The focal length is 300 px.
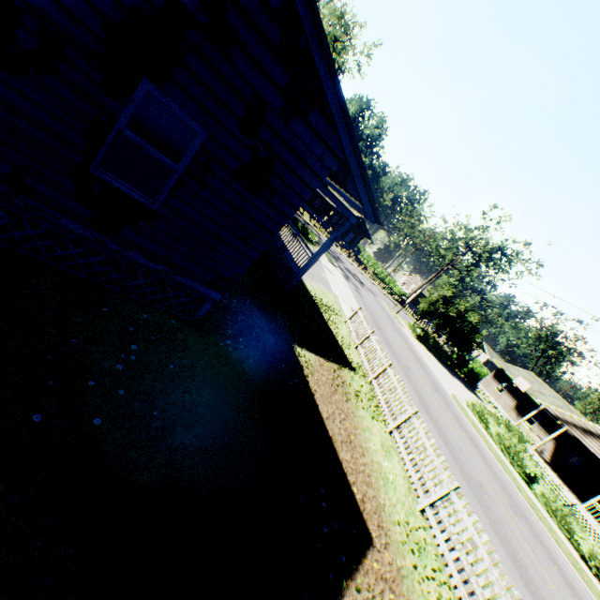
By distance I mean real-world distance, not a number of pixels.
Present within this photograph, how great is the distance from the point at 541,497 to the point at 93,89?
27381 millimetres

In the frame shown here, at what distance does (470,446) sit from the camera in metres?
16.7

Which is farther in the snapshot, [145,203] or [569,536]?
[569,536]

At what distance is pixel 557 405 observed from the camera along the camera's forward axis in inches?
1324

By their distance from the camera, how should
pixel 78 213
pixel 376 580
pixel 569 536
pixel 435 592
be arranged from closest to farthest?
pixel 78 213 → pixel 376 580 → pixel 435 592 → pixel 569 536

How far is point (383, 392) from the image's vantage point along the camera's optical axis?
37.8 ft

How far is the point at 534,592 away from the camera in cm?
931

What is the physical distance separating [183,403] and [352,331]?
11.7 metres

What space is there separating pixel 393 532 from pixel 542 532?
14.1 metres

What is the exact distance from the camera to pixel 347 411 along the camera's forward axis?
30.3 ft

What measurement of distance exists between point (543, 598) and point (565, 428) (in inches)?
905

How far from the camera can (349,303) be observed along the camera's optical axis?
2180 cm

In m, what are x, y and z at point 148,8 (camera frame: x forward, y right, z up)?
(3.73, -1.88, 3.62)

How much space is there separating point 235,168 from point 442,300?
3499 centimetres

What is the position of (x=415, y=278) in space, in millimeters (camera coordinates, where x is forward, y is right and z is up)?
(72500, 27980, 5098)

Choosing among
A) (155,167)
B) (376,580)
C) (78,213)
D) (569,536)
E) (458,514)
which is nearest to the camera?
(78,213)

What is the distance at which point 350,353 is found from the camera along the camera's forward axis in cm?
1333

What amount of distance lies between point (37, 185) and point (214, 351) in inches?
163

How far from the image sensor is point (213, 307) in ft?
26.5

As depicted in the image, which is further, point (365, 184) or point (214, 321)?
point (214, 321)

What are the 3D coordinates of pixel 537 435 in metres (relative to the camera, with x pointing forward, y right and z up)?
(30.23, 23.95, -13.65)

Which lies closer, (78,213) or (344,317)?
(78,213)

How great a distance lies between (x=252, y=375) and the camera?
7102 mm
